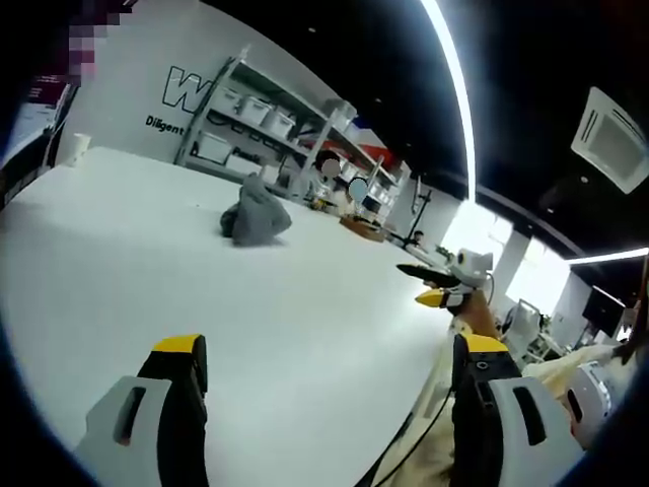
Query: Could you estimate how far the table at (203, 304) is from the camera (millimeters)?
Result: 207
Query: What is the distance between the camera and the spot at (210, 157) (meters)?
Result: 1.963
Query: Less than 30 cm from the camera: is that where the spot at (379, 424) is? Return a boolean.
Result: True
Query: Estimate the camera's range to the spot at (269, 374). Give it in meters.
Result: 0.168
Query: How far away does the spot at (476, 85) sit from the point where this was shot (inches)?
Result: 64.3
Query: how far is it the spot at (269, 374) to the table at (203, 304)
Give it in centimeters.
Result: 10.9
